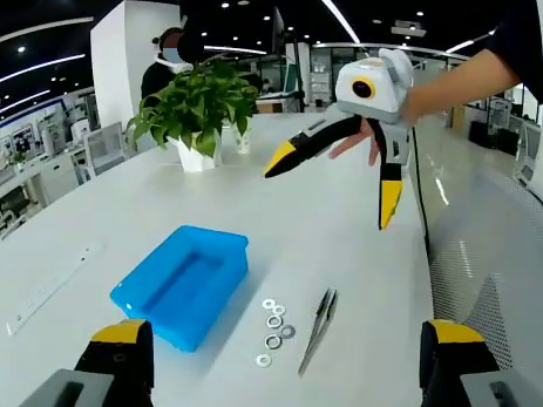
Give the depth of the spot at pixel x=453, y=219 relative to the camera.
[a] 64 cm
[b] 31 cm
[b] 31 cm
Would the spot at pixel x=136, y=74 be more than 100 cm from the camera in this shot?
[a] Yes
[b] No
[a] Yes
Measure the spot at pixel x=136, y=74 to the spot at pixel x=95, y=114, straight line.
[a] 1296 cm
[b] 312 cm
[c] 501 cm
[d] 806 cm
[b] 312 cm
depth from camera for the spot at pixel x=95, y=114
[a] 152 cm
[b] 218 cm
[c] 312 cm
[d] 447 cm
[d] 447 cm
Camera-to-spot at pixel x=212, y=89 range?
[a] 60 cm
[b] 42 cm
[a] 60 cm
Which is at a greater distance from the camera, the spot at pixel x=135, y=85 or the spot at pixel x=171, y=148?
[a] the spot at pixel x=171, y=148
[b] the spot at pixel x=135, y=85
[b] the spot at pixel x=135, y=85
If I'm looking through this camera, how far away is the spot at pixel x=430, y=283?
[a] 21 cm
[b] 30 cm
[b] 30 cm
